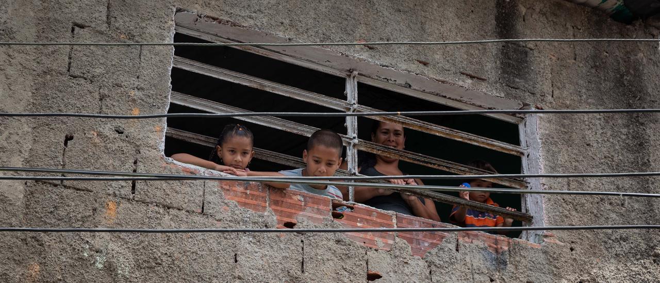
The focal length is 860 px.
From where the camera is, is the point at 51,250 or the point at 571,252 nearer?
the point at 51,250

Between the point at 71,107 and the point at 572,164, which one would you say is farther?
the point at 572,164

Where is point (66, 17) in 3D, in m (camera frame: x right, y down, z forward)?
(-1.69, -0.79, 5.51)

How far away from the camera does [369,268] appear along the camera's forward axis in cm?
556

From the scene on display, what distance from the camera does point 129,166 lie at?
5.23m

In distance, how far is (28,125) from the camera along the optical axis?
5074 mm

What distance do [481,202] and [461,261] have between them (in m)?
0.88

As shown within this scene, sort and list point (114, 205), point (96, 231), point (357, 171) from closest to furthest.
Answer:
point (96, 231) < point (114, 205) < point (357, 171)

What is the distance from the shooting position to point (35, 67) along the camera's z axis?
5.26 m

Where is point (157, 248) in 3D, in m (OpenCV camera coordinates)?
(-1.01, 0.62, 5.01)

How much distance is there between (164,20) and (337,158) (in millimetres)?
1497

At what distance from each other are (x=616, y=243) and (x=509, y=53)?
1704 millimetres

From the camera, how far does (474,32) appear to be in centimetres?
690

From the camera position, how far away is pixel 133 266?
16.1 feet

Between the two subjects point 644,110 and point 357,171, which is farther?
point 357,171

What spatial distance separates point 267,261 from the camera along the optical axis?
528cm

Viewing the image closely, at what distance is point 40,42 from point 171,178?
1.71m

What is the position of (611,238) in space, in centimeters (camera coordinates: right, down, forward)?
(210, 73, 641)

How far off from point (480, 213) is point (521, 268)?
71 centimetres

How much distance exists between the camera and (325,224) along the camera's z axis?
18.4 feet

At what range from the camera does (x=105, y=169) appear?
203 inches

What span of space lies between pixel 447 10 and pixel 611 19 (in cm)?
163

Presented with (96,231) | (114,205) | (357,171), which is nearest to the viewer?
(96,231)
